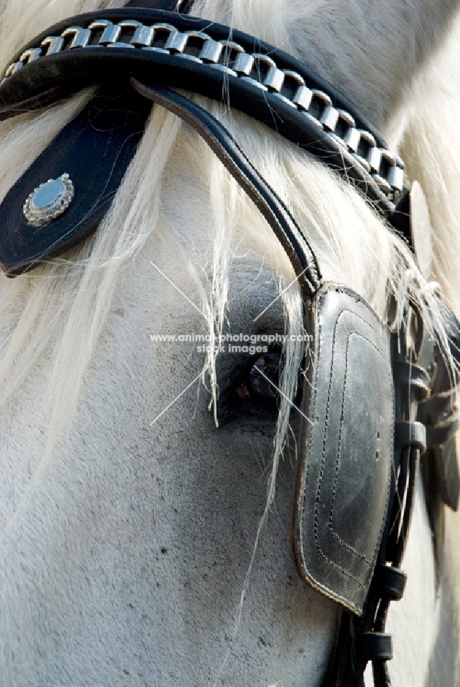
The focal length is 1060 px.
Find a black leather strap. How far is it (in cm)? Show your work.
Pixel: (245, 180)
Edge pixels: (135, 79), (319, 287)
Apparent size = √((319 − 135)² + (287 − 79)²) = 278 px
True size ≈ 13.1 cm
Depth = focal length × true size / apparent size = 1060 × 13.1 / 278 = 49.9 cm
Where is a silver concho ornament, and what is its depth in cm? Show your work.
Pixel: (49, 200)
Edge pixels: (27, 220), (71, 180)
Apparent size = √((71 − 27)² + (220 − 180)²) = 59 px
True size ≈ 2.9 cm
Depth = focal length × true size / apparent size = 1060 × 2.9 / 59 = 52.1 cm
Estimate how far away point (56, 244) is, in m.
0.513
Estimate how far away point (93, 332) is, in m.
0.498
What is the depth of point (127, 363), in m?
0.494
